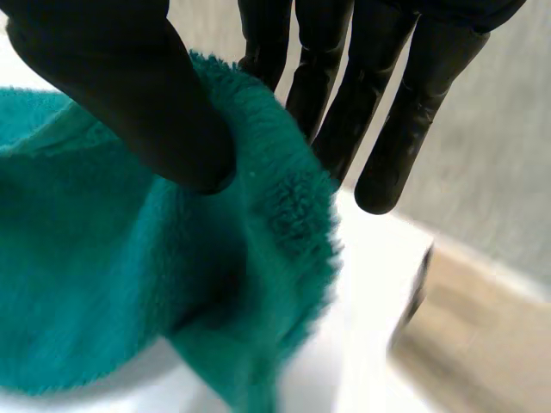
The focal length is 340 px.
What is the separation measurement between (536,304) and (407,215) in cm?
31.1

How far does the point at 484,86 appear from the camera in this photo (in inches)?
20.00

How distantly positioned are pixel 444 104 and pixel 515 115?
99 mm

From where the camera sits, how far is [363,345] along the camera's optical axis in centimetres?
26.5

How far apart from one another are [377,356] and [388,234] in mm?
271

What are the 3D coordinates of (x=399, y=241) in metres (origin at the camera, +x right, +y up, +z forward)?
(0.187, -0.055, 0.497)

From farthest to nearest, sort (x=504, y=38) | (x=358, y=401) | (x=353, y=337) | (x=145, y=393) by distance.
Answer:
(x=504, y=38) → (x=353, y=337) → (x=358, y=401) → (x=145, y=393)

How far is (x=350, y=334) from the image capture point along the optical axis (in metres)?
0.272

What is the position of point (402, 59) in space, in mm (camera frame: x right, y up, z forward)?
(209, 231, 541)

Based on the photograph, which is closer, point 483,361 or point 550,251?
point 483,361

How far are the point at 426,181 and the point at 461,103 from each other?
0.438 feet

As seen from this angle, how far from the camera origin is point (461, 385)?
0.749ft

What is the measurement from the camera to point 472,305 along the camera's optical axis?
26.3cm

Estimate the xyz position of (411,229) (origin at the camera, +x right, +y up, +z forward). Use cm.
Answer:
(23.5, -4.3, 57.2)

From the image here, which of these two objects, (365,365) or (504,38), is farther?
(504,38)

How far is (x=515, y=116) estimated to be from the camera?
50.3 centimetres

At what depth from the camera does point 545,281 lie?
544 millimetres

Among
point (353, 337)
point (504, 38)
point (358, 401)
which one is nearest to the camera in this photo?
point (358, 401)

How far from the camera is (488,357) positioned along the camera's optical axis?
22.8cm

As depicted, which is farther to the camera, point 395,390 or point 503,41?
point 503,41

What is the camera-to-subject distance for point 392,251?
0.451m

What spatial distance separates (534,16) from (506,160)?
0.200 m

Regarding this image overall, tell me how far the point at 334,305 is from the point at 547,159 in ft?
1.439
